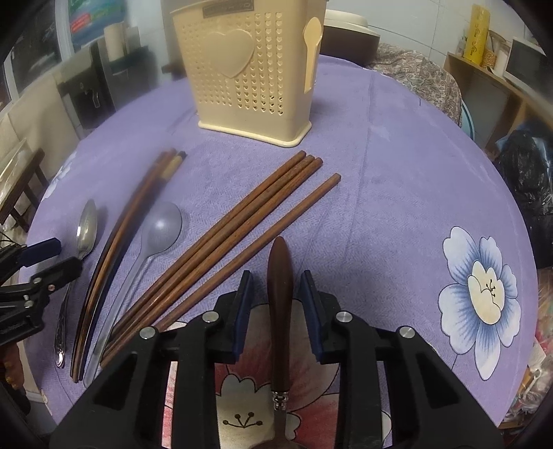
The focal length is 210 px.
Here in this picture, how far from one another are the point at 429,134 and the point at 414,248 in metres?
0.220

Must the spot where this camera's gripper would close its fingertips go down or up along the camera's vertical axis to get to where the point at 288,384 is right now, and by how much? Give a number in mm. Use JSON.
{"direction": "down", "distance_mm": 50}

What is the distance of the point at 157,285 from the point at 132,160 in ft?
0.544

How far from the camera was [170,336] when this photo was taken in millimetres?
69

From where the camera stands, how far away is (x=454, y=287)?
0.117 meters

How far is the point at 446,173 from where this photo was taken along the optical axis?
189mm

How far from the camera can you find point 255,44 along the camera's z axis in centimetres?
12.5

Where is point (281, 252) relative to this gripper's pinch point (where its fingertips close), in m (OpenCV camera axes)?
(0.002, -0.018, 0.001)

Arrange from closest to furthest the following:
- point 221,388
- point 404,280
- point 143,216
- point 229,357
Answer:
point 229,357 → point 221,388 → point 404,280 → point 143,216

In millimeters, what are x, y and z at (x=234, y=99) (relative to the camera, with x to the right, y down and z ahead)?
(-42, -123, 183)

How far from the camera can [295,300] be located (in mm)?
121

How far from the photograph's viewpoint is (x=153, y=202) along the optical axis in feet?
0.534

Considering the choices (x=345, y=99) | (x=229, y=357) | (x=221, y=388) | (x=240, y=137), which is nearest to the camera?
(x=229, y=357)

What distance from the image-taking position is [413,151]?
0.209 meters

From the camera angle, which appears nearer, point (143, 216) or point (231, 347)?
point (231, 347)

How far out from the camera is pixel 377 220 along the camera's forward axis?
15.3cm

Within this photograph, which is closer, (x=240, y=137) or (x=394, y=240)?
(x=394, y=240)

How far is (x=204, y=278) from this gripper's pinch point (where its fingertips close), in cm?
4.8

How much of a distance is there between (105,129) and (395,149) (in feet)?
1.527

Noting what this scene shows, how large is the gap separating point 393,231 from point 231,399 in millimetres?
159

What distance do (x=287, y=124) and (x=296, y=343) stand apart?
0.590ft

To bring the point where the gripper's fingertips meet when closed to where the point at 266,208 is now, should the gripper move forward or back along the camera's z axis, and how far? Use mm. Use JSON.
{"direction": "forward", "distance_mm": 25}

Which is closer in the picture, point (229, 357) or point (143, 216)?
point (229, 357)

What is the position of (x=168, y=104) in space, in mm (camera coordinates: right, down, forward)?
(-181, -198, 281)

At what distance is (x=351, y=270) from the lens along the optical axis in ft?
0.430

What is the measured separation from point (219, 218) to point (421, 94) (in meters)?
0.739

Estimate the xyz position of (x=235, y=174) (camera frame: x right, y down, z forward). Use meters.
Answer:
(-0.036, -0.042, 0.181)
